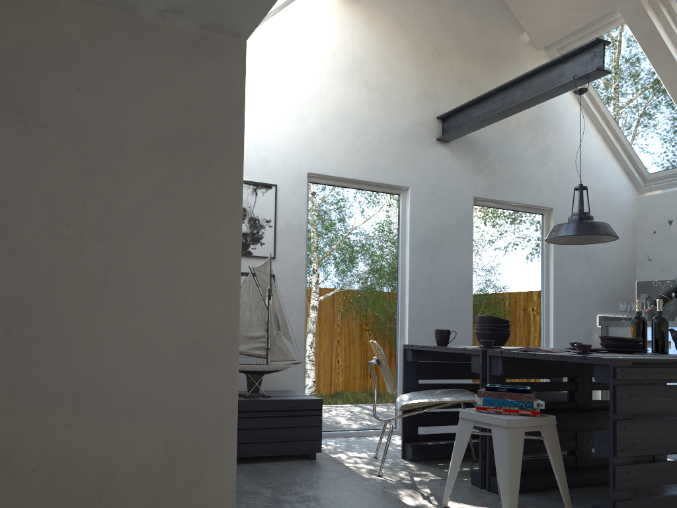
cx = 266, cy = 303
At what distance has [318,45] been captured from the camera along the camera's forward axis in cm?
470

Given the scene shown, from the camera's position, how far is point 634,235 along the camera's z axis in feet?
19.8

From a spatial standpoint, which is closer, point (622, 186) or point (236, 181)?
point (236, 181)

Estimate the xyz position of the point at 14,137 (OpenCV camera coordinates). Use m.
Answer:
(-0.94, -0.62, 2.16)

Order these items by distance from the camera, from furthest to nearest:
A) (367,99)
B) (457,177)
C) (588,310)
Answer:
(588,310)
(457,177)
(367,99)

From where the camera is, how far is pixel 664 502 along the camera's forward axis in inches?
105

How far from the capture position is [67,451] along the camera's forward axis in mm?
2199

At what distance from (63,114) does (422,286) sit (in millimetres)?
3552

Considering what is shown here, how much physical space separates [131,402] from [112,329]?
0.99 ft

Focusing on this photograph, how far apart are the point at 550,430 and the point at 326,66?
3.32 m

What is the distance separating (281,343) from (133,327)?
1.82m

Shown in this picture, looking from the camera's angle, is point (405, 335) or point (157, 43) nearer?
point (157, 43)

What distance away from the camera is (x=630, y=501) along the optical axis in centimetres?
257

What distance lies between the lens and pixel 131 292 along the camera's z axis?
2.31 metres

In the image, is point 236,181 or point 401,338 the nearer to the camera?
point 236,181

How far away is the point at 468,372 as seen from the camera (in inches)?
167

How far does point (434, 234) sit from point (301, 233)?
129 centimetres

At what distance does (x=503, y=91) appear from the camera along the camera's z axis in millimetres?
4474

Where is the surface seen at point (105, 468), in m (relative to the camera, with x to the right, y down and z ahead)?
(-0.64, 0.64, 2.25)

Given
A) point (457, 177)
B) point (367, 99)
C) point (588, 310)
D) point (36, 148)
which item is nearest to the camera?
point (36, 148)

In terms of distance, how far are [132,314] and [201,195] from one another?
577mm

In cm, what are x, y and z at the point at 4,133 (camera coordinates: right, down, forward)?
(-97, -63, 215)

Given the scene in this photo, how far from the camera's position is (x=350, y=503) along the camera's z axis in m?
2.94
